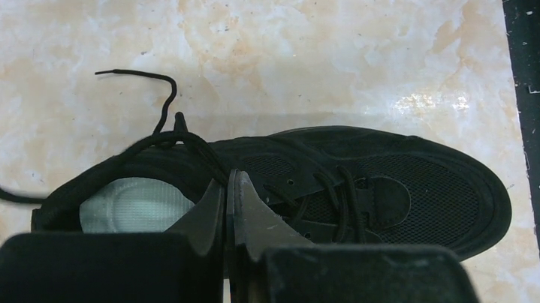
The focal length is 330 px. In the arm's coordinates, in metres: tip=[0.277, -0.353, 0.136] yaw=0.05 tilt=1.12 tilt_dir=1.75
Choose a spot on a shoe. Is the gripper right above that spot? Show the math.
Shoe: pixel (363, 186)
Going straight down, the gripper lands at: (270, 195)
Gap right in the image ~ 0.062 m
Gap up in the image ~ 0.000 m
Image right, in the arm's axes = (cos(yaw), sin(yaw)) = (cos(0.05), sin(0.05)) = (0.999, 0.050)
Image up, in the arm's axes = (-sin(yaw), cos(yaw)) = (-0.050, 0.999)
Move = gap right * image right + gap up * image up = 0.062 * (0.999, 0.050) + 0.000 * (-0.050, 0.999) = (0.062, 0.003) m
New position = tip + move = (0.277, -0.353) + (0.062, 0.003) = (0.339, -0.350) m
Distance to move = sqrt(0.062**2 + 0.003**2) = 0.062 m
Lined up (within 0.02 m)? 0.062 >= 0.02, so no
